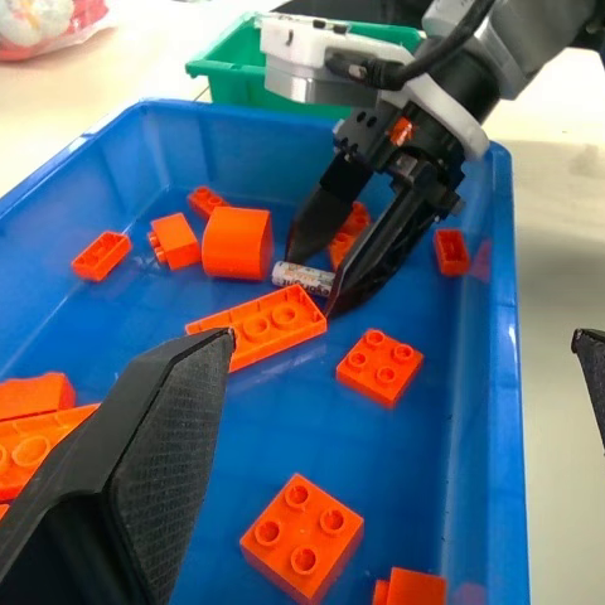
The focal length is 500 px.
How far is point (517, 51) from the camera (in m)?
0.21
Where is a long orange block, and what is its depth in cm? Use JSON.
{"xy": [303, 541], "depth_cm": 15.8}
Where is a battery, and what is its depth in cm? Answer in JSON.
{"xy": [316, 282], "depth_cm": 25.0}
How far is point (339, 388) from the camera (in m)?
0.22
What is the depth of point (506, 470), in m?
0.14
